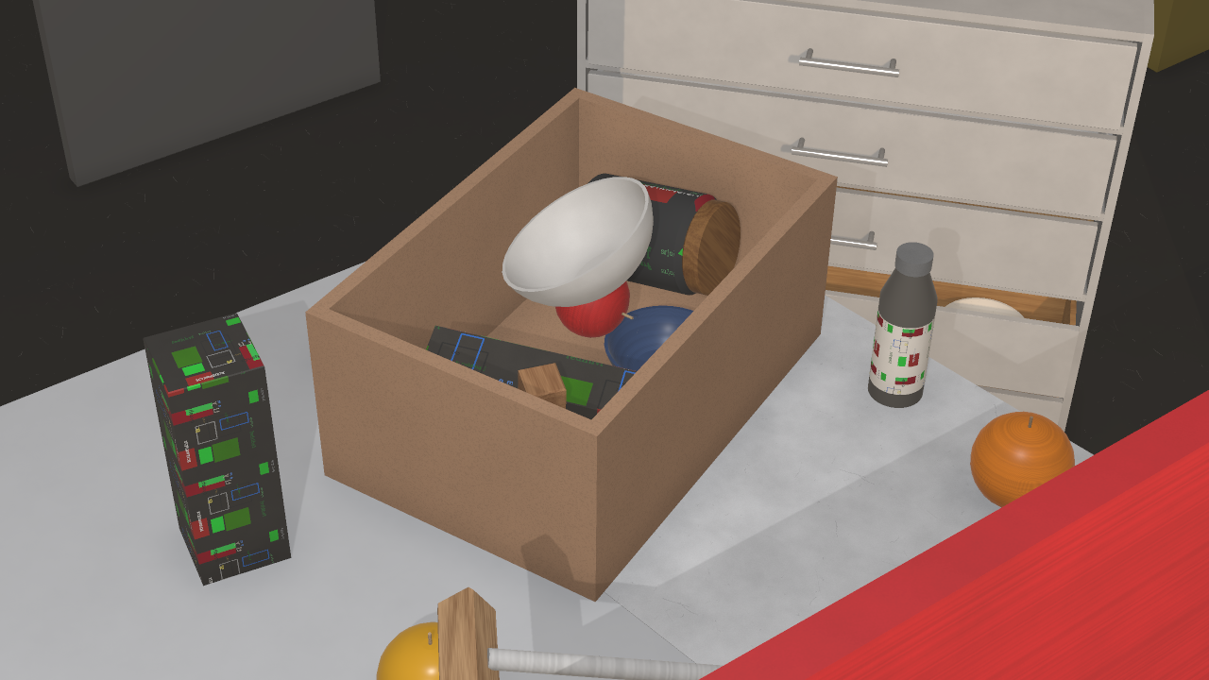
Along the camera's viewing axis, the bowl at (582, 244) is 1.58 m out.
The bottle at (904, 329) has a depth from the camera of 1.53 m.
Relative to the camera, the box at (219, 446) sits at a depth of 1.34 m.
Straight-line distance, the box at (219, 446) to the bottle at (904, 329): 0.56 m.
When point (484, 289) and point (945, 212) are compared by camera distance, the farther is point (945, 212).
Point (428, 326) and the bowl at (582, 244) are 0.15 m apart.
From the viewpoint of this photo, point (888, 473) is 1.52 m away.
